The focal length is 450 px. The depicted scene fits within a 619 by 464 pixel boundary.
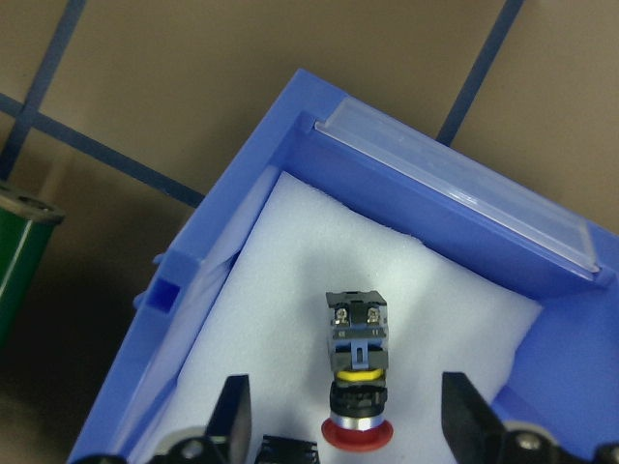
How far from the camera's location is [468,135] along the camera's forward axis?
0.926 ft

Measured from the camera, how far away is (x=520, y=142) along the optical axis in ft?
0.931

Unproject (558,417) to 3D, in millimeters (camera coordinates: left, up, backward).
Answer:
(-125, -97, -229)

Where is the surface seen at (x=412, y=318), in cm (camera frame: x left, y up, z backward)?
(-5.9, -5.5, -27.2)

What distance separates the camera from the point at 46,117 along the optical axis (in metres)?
0.271

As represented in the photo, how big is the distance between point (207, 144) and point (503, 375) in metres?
0.231

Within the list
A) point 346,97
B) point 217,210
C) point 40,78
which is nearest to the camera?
point 217,210

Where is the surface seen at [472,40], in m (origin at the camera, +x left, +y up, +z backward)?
(-0.097, 0.117, -0.276)

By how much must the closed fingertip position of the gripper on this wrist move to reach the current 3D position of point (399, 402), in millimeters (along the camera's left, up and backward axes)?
(-42, -48, -117)

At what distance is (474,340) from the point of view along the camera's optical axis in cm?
27.4

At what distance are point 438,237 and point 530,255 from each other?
0.161 ft

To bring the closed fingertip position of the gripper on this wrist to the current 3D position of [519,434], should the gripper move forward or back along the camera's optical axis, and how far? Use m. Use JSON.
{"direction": "back", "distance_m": 0.050}

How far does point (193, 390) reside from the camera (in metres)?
0.274

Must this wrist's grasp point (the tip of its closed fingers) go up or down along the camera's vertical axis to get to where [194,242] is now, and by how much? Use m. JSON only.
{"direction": "up", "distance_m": 0.056}

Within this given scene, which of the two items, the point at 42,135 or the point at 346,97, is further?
the point at 42,135

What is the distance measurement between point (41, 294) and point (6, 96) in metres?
0.123

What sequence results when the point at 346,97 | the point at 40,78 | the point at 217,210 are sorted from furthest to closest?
1. the point at 40,78
2. the point at 346,97
3. the point at 217,210

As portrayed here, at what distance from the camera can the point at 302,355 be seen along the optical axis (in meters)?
0.273

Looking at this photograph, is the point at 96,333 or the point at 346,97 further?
the point at 96,333

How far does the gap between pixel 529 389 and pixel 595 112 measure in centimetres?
17.7

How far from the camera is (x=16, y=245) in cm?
21.5

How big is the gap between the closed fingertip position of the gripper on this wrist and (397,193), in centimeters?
11.4

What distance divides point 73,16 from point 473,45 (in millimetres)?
244

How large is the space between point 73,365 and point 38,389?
0.090 ft

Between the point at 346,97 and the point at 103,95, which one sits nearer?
the point at 346,97

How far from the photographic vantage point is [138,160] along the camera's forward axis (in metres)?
0.274

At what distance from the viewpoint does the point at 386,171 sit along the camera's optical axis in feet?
0.735
